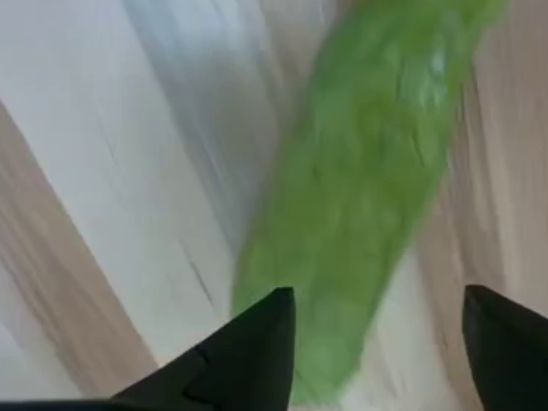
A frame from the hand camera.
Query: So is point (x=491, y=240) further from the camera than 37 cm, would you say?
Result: no
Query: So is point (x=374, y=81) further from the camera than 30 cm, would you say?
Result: no
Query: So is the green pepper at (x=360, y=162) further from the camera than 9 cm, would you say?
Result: yes
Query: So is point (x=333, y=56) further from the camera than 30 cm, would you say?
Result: no
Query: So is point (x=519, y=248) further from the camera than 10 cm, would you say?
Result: yes
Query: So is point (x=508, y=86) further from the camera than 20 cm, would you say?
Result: no
